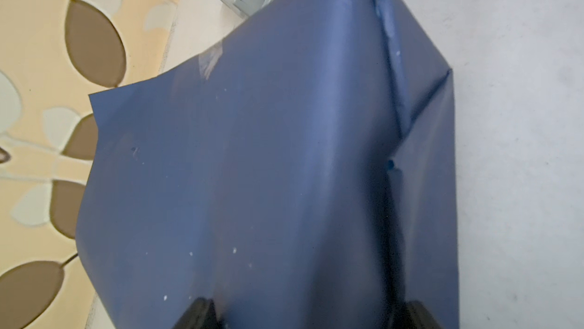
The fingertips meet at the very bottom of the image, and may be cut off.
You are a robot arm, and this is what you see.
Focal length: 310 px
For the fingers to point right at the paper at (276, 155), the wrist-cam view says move up.
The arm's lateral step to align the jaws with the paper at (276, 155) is 1 centimetre to the left.
